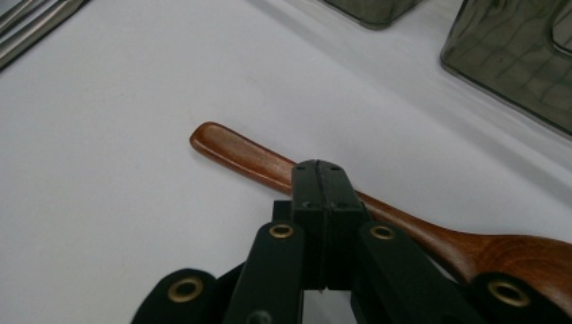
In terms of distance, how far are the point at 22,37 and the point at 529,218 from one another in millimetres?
285

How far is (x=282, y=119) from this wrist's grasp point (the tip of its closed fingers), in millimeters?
39

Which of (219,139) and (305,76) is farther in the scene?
(305,76)

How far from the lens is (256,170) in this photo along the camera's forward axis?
0.105 m

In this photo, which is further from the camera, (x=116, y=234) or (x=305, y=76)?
(x=305, y=76)

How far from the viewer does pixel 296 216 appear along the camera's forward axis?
0.073 meters

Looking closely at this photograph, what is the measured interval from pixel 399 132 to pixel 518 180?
0.156 ft

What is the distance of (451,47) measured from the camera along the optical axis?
140 mm

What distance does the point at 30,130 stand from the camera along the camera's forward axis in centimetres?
15.1

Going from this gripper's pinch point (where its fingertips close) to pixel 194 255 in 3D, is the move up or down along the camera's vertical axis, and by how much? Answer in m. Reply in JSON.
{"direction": "down", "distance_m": 0.029}

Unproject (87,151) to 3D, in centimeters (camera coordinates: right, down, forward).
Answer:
(-9.6, -0.5, 14.0)

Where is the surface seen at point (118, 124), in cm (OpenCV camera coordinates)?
(-8.5, -1.9, 14.8)

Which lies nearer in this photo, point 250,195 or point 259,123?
point 250,195

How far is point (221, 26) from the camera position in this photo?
181 millimetres

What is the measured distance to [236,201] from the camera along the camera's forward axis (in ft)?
0.394

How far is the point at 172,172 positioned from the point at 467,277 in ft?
0.380

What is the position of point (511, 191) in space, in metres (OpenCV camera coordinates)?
(0.087, 0.011, 0.111)

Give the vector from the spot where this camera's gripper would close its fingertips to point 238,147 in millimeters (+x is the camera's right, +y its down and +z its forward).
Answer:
(-27, -12, -1)

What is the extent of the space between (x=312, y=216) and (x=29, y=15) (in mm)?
254

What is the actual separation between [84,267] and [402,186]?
0.128 meters

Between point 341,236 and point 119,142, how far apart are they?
0.121 metres

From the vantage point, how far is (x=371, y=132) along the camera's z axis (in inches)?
5.16

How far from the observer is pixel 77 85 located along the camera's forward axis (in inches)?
6.50

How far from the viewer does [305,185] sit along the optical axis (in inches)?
3.32

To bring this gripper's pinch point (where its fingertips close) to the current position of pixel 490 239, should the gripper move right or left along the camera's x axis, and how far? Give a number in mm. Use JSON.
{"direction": "right", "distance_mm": 51}
